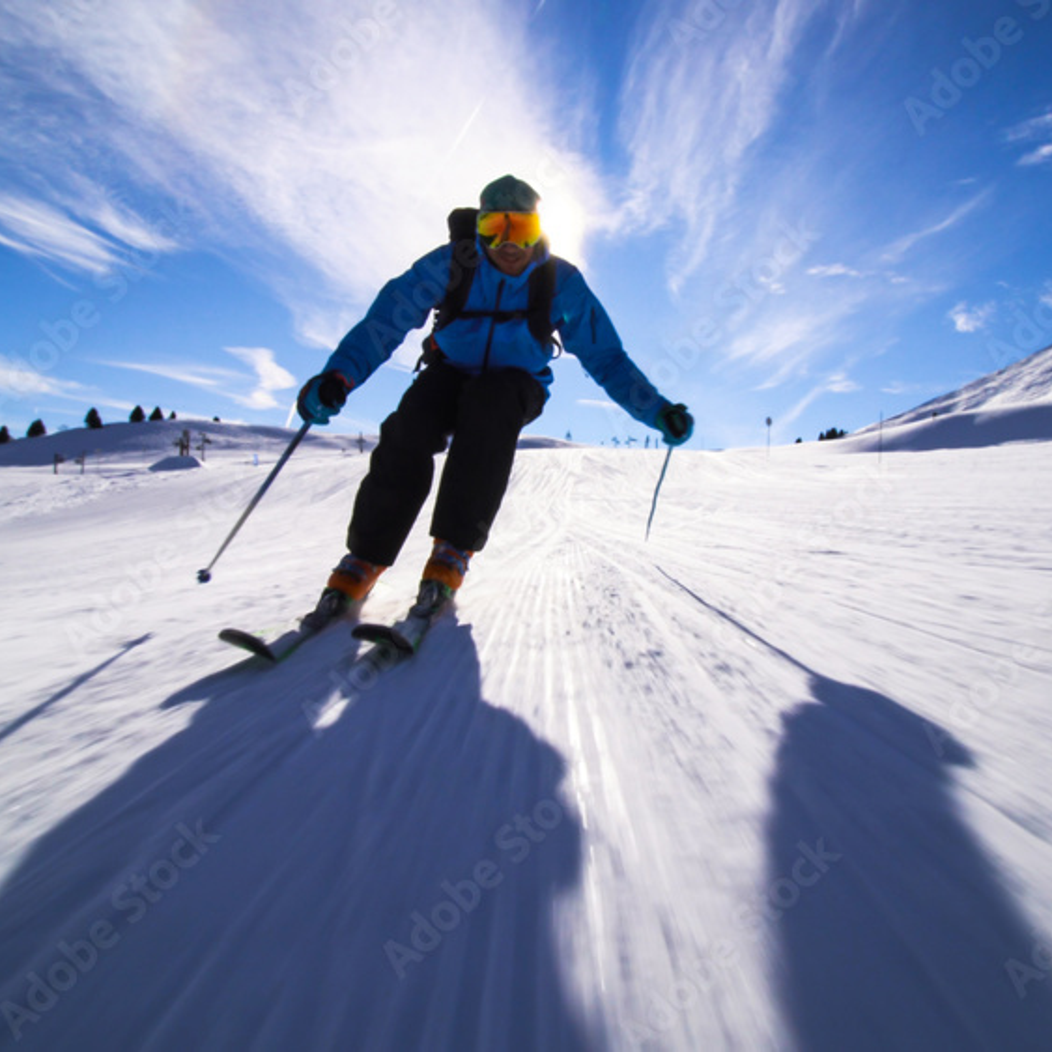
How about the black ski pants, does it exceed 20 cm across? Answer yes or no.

Yes

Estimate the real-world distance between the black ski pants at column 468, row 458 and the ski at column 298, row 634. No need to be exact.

76 cm

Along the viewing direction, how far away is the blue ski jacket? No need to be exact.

267 cm

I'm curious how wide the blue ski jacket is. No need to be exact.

49 cm

